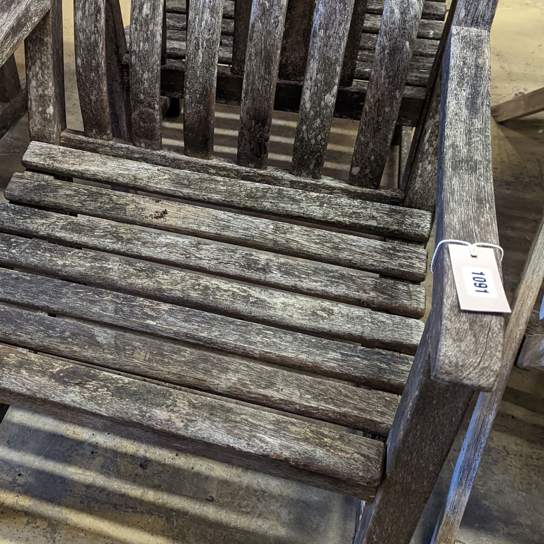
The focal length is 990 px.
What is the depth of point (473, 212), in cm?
91.9
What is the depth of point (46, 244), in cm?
116.4
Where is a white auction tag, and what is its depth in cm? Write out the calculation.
Pixel: (478, 280)
Edge pixels: (459, 243), (494, 312)
Apparent size = sqrt((494 - 459)**2 + (312 - 243)**2) = 77 px
Physical size ~ 6.6 cm
Depth = focal length * physical size / apparent size = 990 * 6.6 / 77 = 84.9 cm
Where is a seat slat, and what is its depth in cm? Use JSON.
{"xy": [165, 362], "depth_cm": 103.3}
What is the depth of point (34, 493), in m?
1.291
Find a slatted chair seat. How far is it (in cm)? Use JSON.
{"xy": [191, 313], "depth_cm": 108.0}
